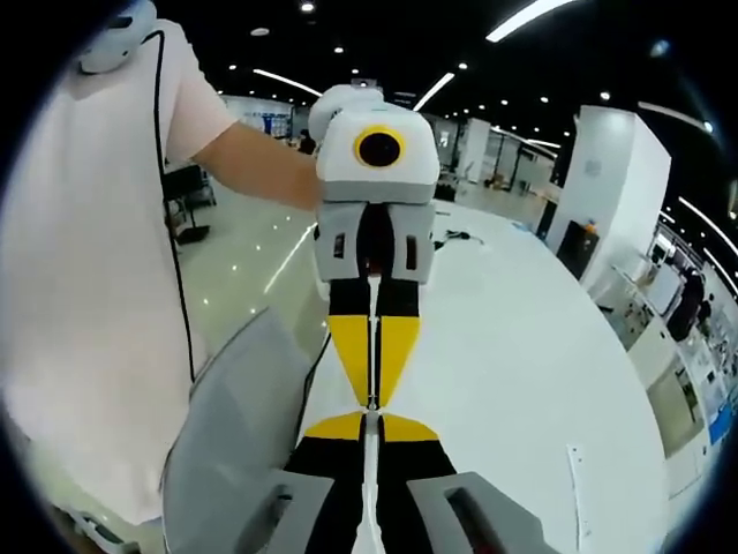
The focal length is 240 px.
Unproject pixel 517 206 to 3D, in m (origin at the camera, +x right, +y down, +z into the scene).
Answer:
(3.645, -2.259, 4.951)

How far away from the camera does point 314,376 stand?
456 millimetres

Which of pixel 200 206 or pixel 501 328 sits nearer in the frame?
pixel 501 328

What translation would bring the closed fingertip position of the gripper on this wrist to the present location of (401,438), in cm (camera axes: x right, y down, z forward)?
(0.1, -0.2, -4.7)

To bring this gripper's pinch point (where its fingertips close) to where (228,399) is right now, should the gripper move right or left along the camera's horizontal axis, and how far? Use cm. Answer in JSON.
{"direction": "left", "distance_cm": 21.4}

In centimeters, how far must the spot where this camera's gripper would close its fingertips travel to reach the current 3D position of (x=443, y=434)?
34.8

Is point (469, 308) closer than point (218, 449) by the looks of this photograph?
No

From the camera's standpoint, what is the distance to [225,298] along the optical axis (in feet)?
6.410

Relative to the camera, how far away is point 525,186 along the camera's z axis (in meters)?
4.986

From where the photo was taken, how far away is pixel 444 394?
1.493 feet

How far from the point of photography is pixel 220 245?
2.638 m

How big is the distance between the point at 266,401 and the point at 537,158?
708.8cm

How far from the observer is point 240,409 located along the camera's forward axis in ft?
0.973

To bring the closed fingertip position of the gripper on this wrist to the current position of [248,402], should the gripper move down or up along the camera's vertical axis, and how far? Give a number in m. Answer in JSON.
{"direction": "down", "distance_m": 0.105}

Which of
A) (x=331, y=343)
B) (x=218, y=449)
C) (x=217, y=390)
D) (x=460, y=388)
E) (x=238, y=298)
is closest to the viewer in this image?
(x=218, y=449)

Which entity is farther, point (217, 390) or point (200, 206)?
point (200, 206)

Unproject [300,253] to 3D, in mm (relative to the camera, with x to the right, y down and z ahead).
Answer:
(-793, -497, 2666)

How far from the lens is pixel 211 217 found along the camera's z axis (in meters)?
3.278

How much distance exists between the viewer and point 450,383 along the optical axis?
47.6cm

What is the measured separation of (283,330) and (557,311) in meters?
0.923

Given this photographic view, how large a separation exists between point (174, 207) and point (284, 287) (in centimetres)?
262.0

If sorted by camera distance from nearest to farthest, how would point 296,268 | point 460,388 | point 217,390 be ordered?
1. point 217,390
2. point 460,388
3. point 296,268

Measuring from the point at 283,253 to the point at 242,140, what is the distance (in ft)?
8.295

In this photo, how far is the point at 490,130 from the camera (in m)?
4.587

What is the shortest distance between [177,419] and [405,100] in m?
7.136

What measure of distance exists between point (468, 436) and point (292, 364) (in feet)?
1.191

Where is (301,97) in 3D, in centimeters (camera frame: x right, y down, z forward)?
(-189.5, -551.2, 485.4)
